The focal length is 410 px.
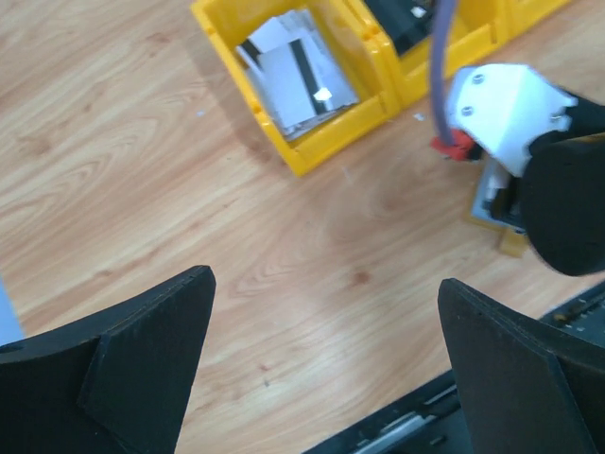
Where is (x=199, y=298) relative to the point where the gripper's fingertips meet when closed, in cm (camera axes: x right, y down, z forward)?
(-4.1, 0.4, -0.8)

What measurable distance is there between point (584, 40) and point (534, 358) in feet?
1.453

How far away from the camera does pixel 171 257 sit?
1.422 ft

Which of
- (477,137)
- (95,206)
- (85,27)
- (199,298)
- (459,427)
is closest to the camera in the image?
(199,298)

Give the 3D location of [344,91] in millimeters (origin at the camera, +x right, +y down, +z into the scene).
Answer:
(42, -135, 405)

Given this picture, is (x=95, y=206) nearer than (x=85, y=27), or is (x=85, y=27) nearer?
(x=95, y=206)

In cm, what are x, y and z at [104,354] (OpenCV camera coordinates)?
(-3.9, 2.5, 8.2)

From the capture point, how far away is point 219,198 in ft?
1.420

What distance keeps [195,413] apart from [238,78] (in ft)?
1.063

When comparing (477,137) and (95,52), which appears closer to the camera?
(477,137)

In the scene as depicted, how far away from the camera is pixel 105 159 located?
0.461m

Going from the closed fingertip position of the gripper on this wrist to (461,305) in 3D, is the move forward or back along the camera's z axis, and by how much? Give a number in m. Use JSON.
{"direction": "back", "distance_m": 0.028}

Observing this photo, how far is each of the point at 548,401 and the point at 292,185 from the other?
36.1 centimetres

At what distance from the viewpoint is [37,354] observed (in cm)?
7.1

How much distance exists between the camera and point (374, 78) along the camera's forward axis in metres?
0.370

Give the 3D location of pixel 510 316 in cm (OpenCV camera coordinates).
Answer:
(5.2, 2.2, 10.0)

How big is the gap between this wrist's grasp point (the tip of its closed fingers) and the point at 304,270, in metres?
0.260

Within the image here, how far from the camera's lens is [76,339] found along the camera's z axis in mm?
85

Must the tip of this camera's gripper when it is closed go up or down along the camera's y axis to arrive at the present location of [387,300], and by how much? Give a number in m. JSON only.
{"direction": "down", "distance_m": 0.051}

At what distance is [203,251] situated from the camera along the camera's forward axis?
0.428 meters

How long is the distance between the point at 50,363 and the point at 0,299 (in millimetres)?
507

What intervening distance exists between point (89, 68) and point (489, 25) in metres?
0.431

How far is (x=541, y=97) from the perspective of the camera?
0.772 feet

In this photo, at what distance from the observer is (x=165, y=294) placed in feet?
0.382

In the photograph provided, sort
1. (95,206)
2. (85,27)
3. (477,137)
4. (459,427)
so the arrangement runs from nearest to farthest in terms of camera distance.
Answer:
1. (477,137)
2. (459,427)
3. (95,206)
4. (85,27)

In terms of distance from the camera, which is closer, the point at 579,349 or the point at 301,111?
the point at 579,349

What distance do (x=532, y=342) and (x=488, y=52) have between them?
0.368 metres
